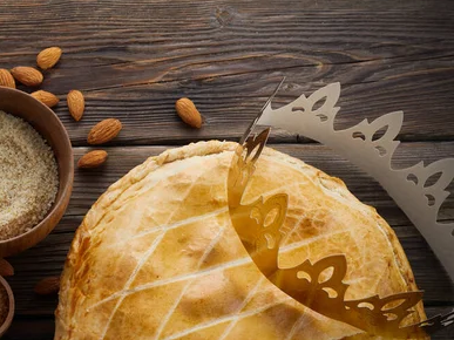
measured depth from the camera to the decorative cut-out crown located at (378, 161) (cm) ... 54
